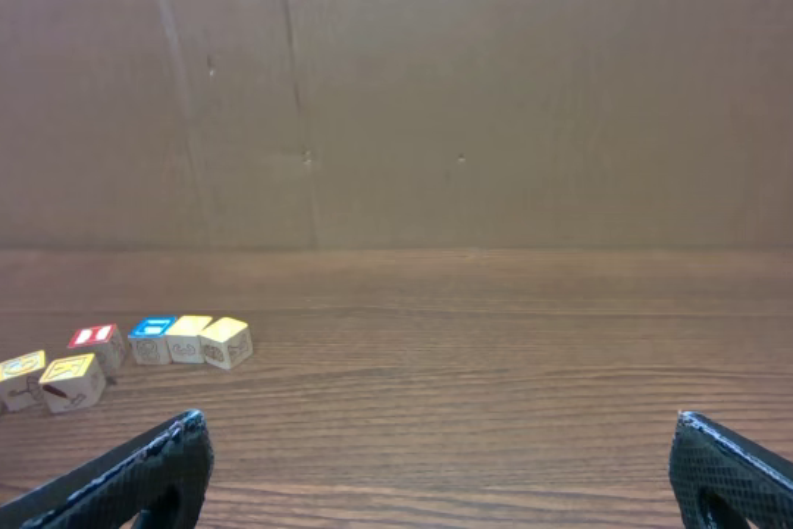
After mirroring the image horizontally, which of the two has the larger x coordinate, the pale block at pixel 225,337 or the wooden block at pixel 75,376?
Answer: the wooden block
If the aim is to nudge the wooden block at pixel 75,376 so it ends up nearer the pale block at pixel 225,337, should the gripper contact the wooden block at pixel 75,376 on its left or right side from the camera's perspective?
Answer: left
